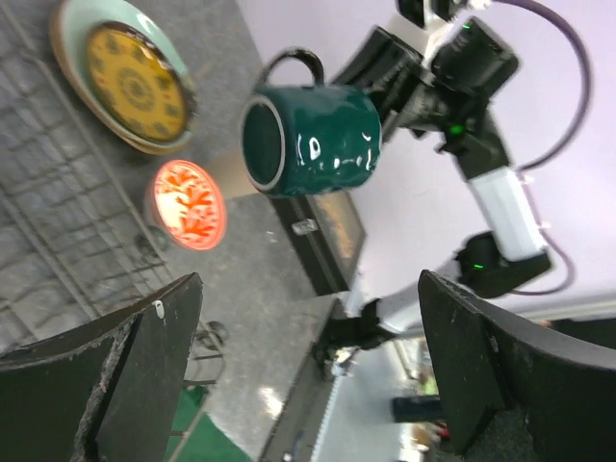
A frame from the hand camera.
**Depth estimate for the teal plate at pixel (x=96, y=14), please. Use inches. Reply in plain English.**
16.9 in.

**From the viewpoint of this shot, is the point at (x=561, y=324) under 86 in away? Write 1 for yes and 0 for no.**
1

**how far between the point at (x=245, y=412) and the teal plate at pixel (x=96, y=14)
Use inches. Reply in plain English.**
That's roughly 21.3 in.

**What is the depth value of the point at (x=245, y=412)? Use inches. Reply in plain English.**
Estimated at 21.2 in.

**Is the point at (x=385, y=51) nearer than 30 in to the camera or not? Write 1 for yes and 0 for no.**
1

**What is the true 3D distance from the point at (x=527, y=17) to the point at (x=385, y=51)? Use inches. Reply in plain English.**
They're about 22.9 in apart.

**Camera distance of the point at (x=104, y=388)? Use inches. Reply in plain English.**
Roughly 3.2 in from the viewpoint.

